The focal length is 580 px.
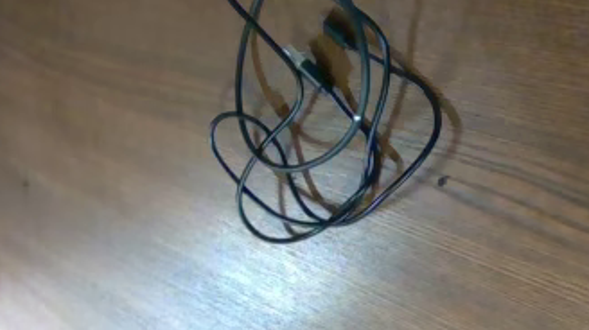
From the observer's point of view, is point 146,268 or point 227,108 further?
point 146,268

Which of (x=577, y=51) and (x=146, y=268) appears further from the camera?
(x=146, y=268)

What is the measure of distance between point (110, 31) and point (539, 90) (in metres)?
0.323

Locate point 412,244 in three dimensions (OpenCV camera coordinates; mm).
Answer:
(64, 43, 308)

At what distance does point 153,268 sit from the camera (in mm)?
481

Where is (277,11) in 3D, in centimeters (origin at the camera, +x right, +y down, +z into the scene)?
(-0.8, -8.7, 34.1)

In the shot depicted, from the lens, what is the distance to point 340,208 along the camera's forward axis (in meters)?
0.332

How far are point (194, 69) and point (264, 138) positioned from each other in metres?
0.074

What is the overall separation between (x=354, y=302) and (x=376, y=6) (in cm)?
17.0

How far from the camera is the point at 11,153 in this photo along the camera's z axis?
0.602 m

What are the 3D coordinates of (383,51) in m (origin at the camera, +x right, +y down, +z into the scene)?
(0.046, -0.058, 0.297)

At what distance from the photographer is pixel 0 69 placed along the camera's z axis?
0.579 meters

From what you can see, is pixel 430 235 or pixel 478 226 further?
pixel 430 235

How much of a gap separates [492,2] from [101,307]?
44.3cm

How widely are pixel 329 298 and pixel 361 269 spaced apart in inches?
1.41

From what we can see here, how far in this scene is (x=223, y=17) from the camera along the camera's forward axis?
1.219 ft

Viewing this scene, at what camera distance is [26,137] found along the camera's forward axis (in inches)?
22.68

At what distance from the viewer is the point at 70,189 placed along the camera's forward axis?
542 millimetres

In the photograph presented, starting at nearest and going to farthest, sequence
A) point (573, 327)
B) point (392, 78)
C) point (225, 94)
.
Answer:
point (573, 327)
point (392, 78)
point (225, 94)

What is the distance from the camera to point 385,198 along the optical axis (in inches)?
12.33

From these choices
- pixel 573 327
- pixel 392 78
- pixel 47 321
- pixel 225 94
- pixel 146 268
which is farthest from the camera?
pixel 47 321

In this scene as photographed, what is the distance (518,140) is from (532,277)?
2.62 inches

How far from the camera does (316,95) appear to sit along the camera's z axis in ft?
1.094
